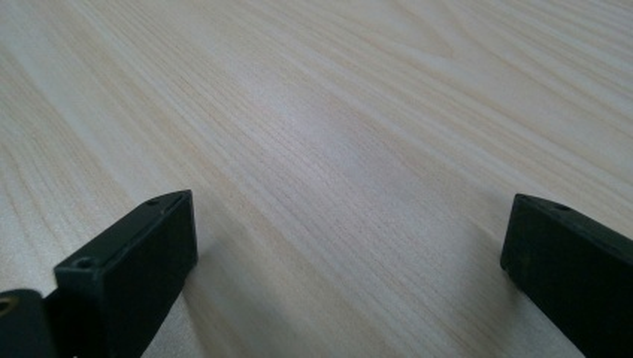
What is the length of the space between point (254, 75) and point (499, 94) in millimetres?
98

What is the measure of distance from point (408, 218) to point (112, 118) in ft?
0.374

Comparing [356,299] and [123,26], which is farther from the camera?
[123,26]

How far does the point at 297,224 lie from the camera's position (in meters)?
0.103

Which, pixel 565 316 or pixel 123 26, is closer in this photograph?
pixel 565 316

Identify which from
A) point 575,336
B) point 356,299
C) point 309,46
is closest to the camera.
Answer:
point 575,336

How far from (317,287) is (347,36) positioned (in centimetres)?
10.7

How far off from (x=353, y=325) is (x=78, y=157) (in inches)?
4.30

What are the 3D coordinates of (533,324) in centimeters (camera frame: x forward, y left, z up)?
(9.0, -6.1, -4.1)

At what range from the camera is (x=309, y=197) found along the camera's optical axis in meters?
0.107

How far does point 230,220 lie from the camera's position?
10.4 cm

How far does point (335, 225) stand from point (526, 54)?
114 mm

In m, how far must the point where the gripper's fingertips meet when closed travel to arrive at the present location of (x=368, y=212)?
0.012

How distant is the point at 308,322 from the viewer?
0.090m

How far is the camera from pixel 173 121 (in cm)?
12.2

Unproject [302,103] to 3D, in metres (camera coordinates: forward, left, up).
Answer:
(0.126, 0.005, 0.029)

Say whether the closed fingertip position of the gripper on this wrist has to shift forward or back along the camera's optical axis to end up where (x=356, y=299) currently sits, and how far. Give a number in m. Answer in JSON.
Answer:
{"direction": "back", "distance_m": 0.020}

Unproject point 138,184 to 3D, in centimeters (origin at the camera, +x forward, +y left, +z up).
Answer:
(11.0, 6.0, -0.2)

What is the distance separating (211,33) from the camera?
0.144m

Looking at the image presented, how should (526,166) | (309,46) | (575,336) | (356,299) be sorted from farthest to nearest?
1. (309,46)
2. (526,166)
3. (356,299)
4. (575,336)

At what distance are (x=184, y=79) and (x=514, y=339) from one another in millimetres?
143

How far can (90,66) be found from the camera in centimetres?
13.5

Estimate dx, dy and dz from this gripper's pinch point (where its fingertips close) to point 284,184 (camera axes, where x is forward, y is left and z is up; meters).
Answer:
(-0.003, 0.019, 0.005)

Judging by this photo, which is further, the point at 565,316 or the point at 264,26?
the point at 264,26

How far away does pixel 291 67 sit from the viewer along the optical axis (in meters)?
0.134

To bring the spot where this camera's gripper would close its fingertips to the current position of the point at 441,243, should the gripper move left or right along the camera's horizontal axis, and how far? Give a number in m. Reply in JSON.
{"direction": "right", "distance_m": 0.030}

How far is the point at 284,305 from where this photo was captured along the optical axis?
0.092 metres
